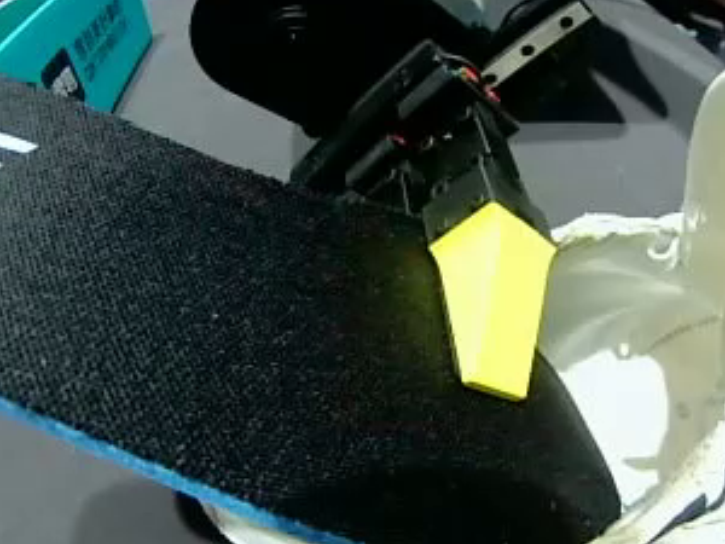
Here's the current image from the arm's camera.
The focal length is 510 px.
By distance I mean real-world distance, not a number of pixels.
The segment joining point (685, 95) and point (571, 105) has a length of 12.3 centimetres.
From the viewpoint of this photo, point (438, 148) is 14.0 centimetres away.
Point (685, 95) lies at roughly 36.6 centimetres from the camera.
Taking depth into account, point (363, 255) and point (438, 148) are 5.2 centimetres apart.
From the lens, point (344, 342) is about 8.7 centimetres away.
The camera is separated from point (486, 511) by 8.1 centimetres.
